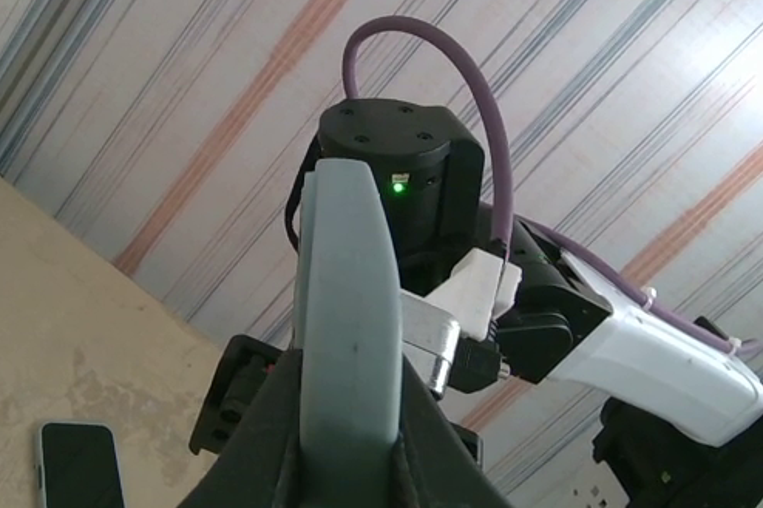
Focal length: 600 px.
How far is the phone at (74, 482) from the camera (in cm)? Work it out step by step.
True size ≈ 7.1 cm
Opposite edges: (38, 484), (120, 480)
Apparent size = sqrt((120 - 38)^2 + (484 - 480)^2) = 82 px
Depth = focal length * true size / apparent size = 600 * 7.1 / 82 = 52.0 cm
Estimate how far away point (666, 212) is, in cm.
75.0
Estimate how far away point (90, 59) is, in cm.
78.2
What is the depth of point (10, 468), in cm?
49.6
